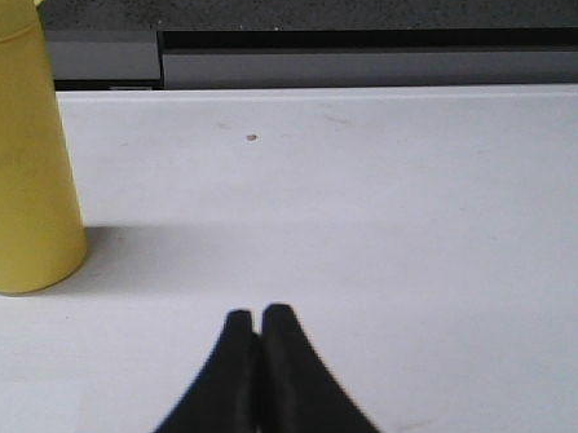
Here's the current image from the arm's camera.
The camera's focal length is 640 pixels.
Which one is closer up, the spot at pixel x=499, y=144 or the spot at pixel x=335, y=246?
spot at pixel x=335, y=246

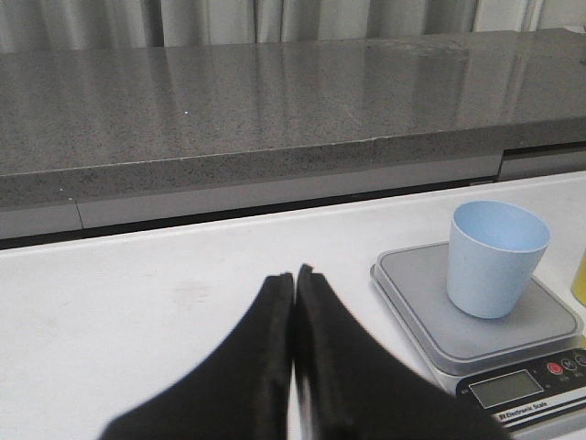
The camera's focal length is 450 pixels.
Which one is closer up, the spot at pixel x=504, y=408 or the spot at pixel x=423, y=95?
spot at pixel x=504, y=408

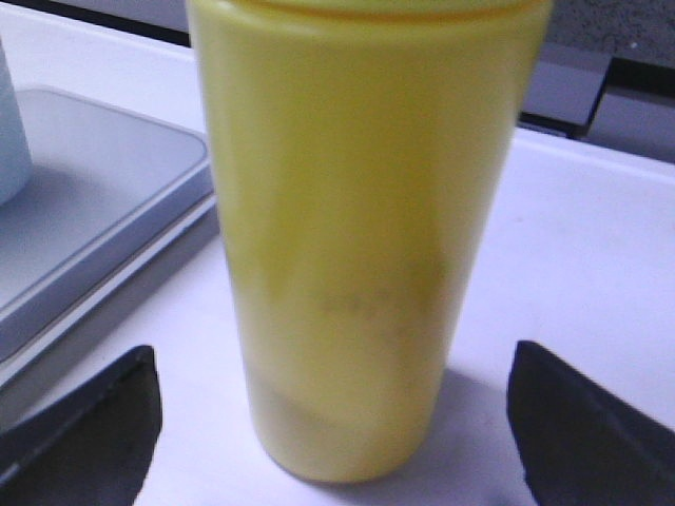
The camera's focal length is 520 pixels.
Which one is closer up, the spot at pixel x=275, y=465 or the spot at pixel x=415, y=263?
spot at pixel x=415, y=263

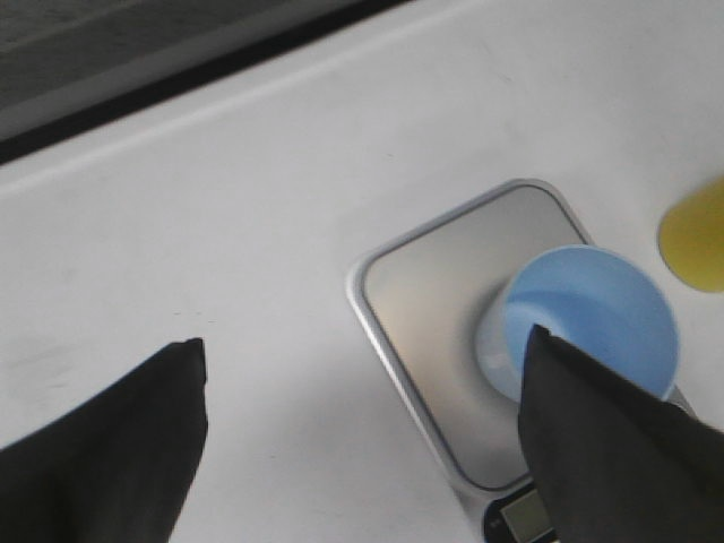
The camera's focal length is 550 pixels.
Which one is closer up, the spot at pixel x=516, y=436 or the spot at pixel x=5, y=163?
spot at pixel x=516, y=436

